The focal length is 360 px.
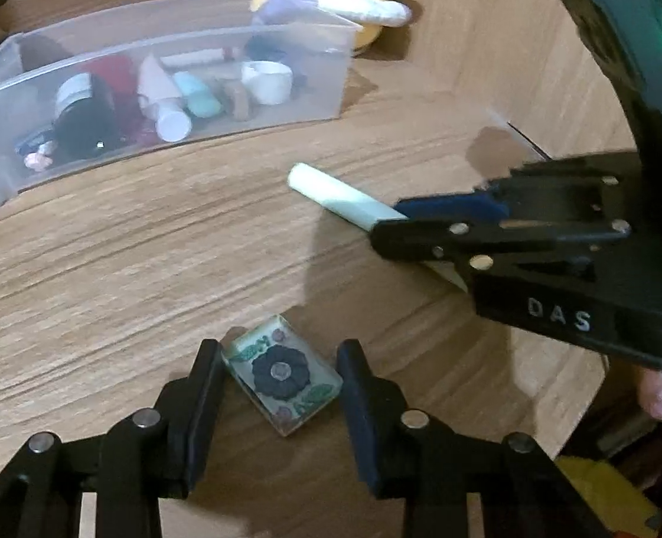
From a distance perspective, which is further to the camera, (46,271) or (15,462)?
(46,271)

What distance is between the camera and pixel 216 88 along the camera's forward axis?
19.1cm

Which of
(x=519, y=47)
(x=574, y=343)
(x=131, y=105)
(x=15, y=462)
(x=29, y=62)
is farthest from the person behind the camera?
(x=519, y=47)

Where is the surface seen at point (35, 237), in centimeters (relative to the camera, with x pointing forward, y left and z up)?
(14.6, 15.6, 1.6)

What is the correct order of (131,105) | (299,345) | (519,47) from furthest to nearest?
(519,47), (131,105), (299,345)

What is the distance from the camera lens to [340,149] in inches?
9.07

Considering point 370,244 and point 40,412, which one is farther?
point 370,244

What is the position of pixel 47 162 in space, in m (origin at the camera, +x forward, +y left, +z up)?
(0.161, 0.167, 0.064)

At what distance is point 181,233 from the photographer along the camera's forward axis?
0.539 feet

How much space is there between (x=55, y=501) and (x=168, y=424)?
0.112 ft

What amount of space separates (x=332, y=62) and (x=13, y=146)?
0.209m

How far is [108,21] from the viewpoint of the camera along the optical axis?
218 millimetres

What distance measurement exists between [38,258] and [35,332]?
45mm

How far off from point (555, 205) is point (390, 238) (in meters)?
0.079

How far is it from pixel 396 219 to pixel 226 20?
0.281m

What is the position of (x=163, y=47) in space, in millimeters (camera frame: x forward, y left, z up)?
(152, 85, 119)

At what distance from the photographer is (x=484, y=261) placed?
0.108m

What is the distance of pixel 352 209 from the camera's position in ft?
0.589

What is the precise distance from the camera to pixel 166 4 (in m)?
0.237

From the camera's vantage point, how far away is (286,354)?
121mm

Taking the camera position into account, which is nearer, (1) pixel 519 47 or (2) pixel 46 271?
(2) pixel 46 271

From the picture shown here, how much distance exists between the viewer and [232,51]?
175 mm

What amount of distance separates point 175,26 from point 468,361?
1.148 ft
